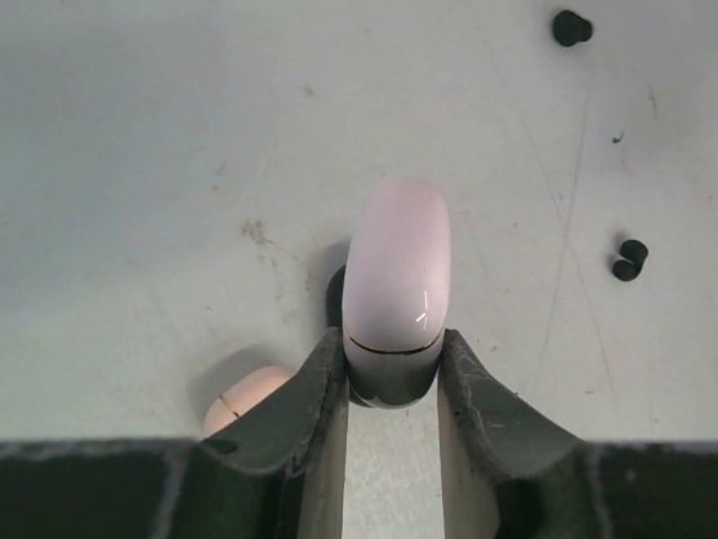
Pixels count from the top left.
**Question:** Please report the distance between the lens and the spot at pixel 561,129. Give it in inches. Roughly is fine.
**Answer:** About 13 in

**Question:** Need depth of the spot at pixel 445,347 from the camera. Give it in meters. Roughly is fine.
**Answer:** About 0.12 m

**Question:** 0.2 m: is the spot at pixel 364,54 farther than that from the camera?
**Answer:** Yes

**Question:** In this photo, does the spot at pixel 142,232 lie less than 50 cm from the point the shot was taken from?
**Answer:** Yes

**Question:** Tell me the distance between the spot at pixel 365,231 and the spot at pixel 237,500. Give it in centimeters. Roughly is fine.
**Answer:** About 9 cm

